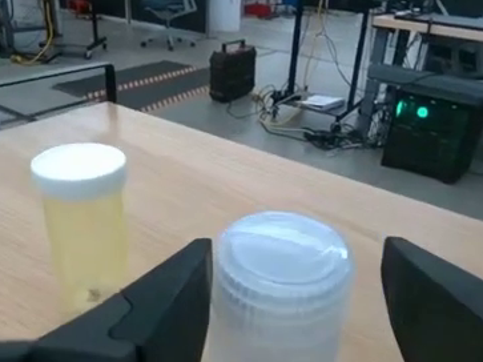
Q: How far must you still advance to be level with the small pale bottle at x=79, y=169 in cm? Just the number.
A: 2.3
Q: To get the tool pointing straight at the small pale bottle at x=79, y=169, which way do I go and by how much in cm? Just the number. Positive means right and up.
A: (-6.3, +1.6)
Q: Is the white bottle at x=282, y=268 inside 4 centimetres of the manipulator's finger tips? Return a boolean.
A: true
